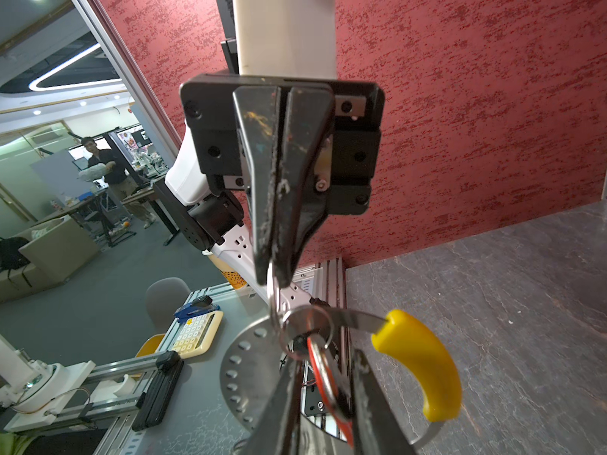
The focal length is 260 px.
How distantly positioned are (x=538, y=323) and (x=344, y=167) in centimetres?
52.8

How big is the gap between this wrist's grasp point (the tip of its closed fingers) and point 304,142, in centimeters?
7.9

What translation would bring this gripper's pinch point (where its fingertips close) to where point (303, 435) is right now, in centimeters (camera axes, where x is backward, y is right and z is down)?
(-27.2, -0.5, 22.5)

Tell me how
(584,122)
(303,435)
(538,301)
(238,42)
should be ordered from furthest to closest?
(584,122)
(538,301)
(303,435)
(238,42)

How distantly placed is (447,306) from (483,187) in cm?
32.5

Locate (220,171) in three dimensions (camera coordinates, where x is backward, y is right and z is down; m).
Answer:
(-0.150, -0.047, -0.030)

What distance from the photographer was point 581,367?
0.363 meters

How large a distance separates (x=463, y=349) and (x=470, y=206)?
1.242ft

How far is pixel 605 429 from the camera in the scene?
310mm

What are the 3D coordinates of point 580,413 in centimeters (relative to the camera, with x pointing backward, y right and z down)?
(-32.9, 38.2, 23.9)

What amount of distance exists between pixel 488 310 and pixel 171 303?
1.108m

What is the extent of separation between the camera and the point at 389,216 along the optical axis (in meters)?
0.712

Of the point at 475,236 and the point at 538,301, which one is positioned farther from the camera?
the point at 475,236

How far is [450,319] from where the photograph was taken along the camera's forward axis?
1.653 ft

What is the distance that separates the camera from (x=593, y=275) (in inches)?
17.78

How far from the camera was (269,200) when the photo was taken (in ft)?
0.276

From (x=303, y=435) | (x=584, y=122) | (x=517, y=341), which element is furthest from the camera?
(x=584, y=122)

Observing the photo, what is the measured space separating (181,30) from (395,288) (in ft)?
2.373

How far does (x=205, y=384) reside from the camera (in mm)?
631

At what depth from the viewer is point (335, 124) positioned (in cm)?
14.1

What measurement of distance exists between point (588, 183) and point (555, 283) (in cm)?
34.4

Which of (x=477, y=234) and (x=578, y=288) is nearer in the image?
(x=578, y=288)

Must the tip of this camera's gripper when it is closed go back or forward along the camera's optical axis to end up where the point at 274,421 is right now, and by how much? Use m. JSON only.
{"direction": "back", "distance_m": 0.030}

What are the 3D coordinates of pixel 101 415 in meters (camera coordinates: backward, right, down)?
(-0.680, -0.492, 0.432)

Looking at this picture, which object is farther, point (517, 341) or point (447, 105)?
point (447, 105)

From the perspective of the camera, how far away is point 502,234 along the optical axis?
2.006ft

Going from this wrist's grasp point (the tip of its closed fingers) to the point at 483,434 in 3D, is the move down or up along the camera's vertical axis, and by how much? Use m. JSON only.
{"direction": "down", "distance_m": 0.232}
